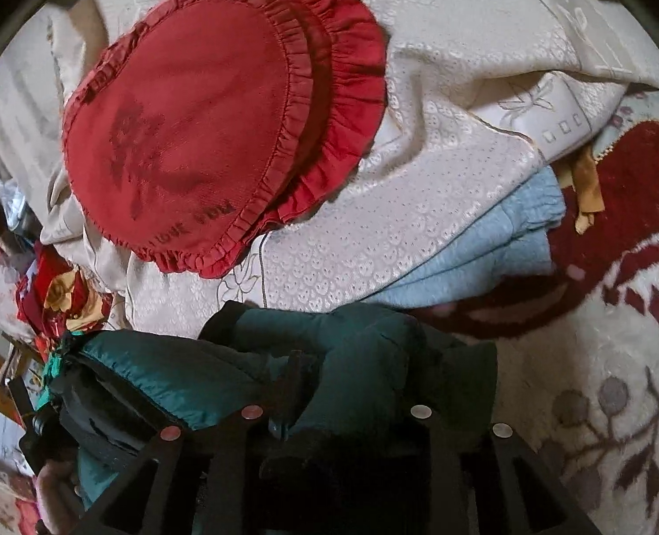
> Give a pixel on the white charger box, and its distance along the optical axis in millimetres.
There isn't a white charger box in this view.
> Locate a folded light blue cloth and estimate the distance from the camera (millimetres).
<482, 261>, 166 millimeters
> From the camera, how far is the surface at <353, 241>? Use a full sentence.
Relative to the camera, the surface at <353, 241> sits at a depth of 220 millimeters.
